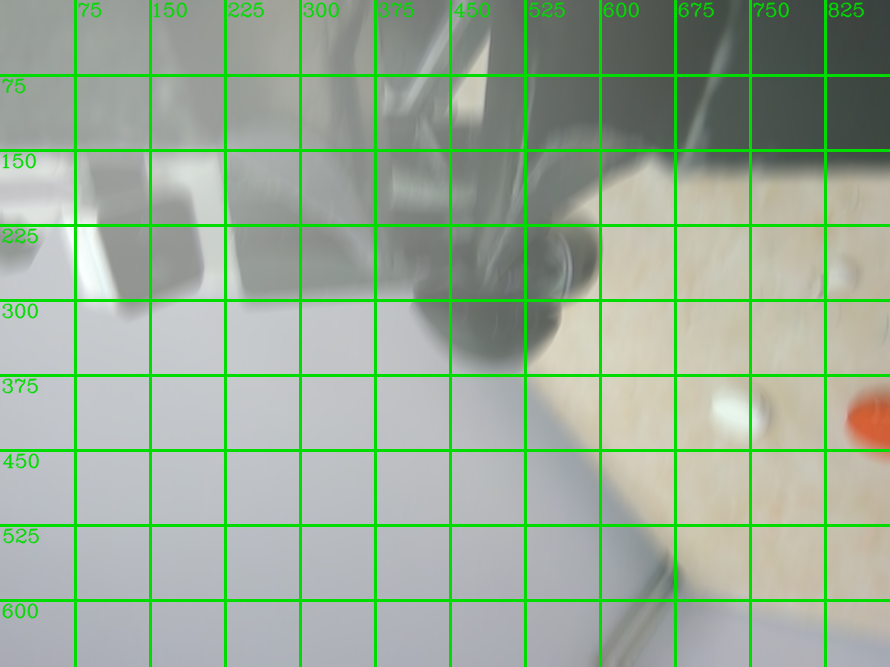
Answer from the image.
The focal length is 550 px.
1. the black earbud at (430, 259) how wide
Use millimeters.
~16 millimeters
